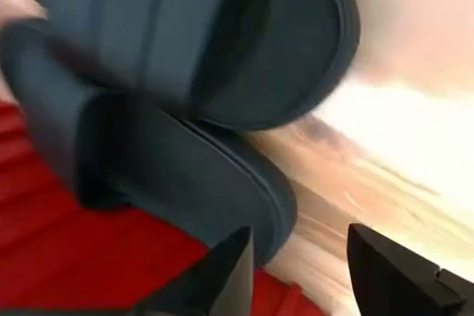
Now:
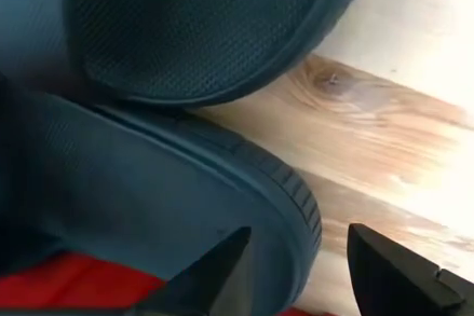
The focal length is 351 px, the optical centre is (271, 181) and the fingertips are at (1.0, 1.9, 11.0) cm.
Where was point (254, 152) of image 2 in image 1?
[267, 163]
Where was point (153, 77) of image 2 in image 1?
[222, 109]
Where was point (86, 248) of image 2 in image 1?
[146, 206]
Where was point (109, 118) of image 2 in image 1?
[186, 127]
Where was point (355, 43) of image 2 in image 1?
[333, 110]
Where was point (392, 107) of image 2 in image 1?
[350, 152]
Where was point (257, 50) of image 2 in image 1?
[284, 103]
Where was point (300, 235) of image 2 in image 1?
[283, 220]
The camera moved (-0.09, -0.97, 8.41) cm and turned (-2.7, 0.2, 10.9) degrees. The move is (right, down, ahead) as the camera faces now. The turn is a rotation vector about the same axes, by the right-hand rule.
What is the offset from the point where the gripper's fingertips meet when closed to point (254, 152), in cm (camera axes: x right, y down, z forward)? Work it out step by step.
Same point in image 1: (267, 163)
Lens distortion: small
Corrected for the turn = (267, 163) rotated by (2.7, -0.2, -10.9) degrees = (261, 148)
Disparity in x = 261 - 254 = 7 px, too small to triangulate
Depth by eye ~ 12.6 cm
Right of the camera = (x - centre x) * depth / focal length = (254 - 271) * 12.6 / 351 = -0.6 cm
Down from the camera = (y - centre y) * depth / focal length = (152 - 181) * 12.6 / 351 = -1.0 cm
Offset = (right, down, depth) - fingertips = (-0.6, -1.0, 12.6) - (1.0, 1.9, 11.0) = (-1.6, -2.9, 1.6) cm
Would closing now pinch that exact spot? no
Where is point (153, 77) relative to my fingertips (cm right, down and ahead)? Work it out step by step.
Same point in image 1: (222, 109)
Lens distortion: small
Corrected for the turn = (222, 109) rotated by (2.7, -0.2, -10.9) degrees = (206, 102)
Disparity in x = 206 - 153 = 53 px
Pixels from centre = 206 - 271 = -65 px
Depth = (focal length * move right - pixels from centre * move ahead) / disparity = (351 * (-0.09) - (-65) * 8.41) / 53 = (-31.59 - (-546.65)) / 53 = 515.06 / 53 = 9.7 cm
Right of the camera = (x - centre x) * depth / focal length = (153 - 271) * 9.7 / 351 = -3.3 cm
Down from the camera = (y - centre y) * depth / focal length = (77 - 181) * 9.7 / 351 = -2.9 cm
Offset = (right, down, depth) - fingertips = (-3.3, -2.9, 9.7) - (1.0, 1.9, 11.0) = (-4.3, -4.8, -1.3) cm
Would closing now pinch that exact spot? no
